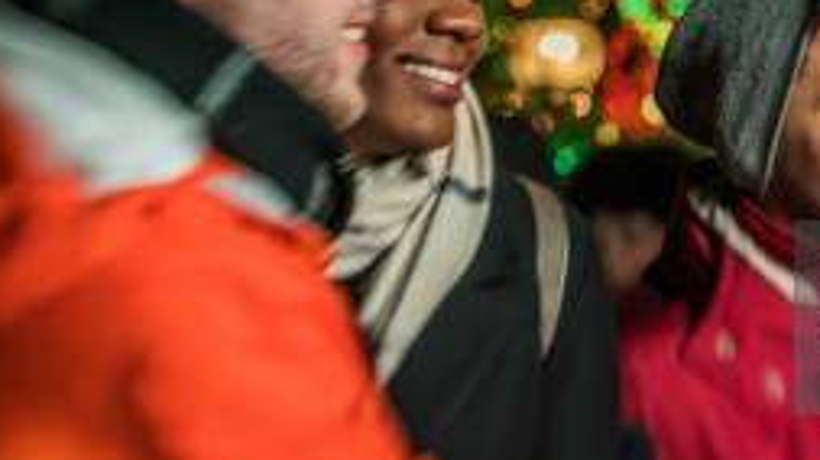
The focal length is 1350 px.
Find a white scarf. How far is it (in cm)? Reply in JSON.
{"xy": [416, 234], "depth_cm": 93.9}
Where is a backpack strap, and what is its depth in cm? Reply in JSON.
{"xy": [549, 257], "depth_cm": 98.1}
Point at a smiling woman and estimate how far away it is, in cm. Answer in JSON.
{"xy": [478, 254], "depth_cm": 94.6}
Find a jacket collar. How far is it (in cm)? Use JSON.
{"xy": [186, 76], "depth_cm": 69.8}
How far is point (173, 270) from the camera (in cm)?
63.0
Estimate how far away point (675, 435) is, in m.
0.930
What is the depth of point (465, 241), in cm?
94.4
